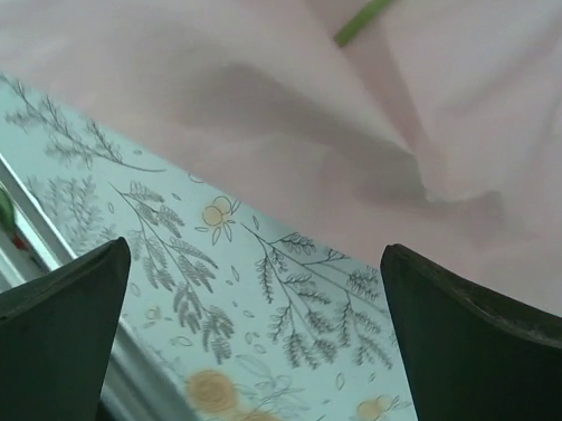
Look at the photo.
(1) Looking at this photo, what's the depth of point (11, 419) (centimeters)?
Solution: 7.9 centimeters.
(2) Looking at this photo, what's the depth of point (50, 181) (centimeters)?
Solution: 22.8 centimeters.
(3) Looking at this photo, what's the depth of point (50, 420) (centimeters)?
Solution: 9.4 centimeters.
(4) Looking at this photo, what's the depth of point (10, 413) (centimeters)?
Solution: 7.8 centimeters.
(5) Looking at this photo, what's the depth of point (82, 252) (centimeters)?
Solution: 23.6 centimeters.
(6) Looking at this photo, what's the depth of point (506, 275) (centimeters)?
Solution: 22.8 centimeters.
